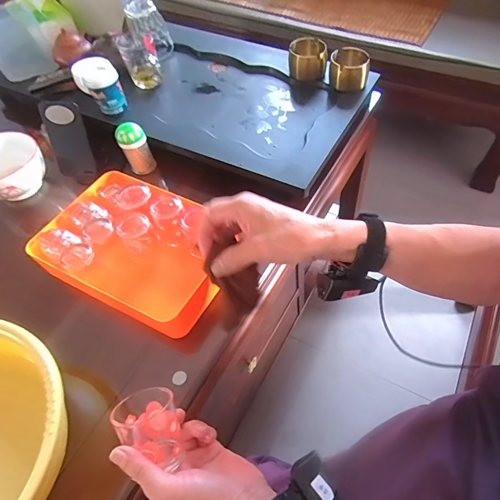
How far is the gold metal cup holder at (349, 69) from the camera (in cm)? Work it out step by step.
Edges: (349, 46), (349, 93)
Actual size ≈ 9.3 cm
Size in the image = 93 − 46 = 47 px
Focal length ≈ 360 px
Depth = focal length × actual size / size in the image = 360 × 9.3 / 47 = 71.2 cm
